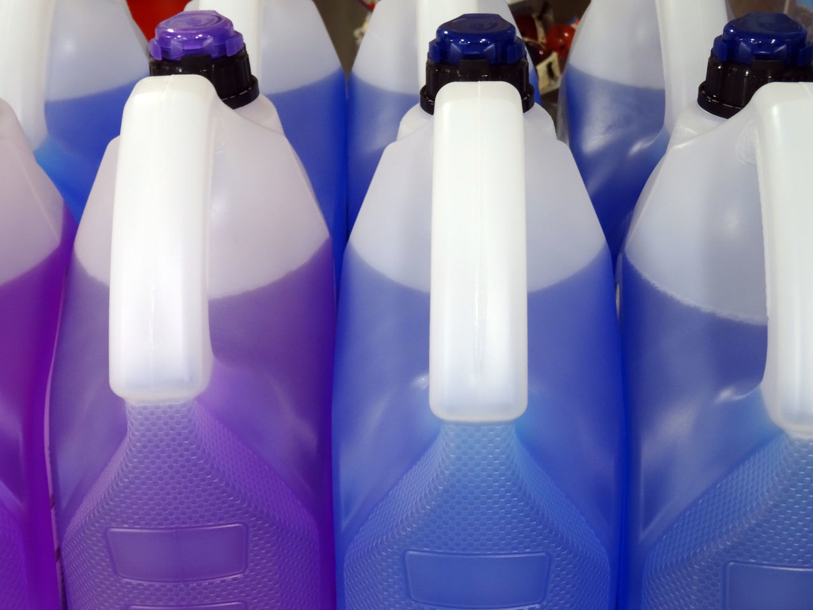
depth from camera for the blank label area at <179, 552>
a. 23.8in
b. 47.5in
a

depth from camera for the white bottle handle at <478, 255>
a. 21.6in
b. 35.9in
a

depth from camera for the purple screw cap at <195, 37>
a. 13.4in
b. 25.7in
b

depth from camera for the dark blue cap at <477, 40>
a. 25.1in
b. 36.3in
a

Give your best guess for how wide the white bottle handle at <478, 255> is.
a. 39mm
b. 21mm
a

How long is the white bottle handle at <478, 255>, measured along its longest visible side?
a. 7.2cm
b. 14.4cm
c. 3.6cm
b

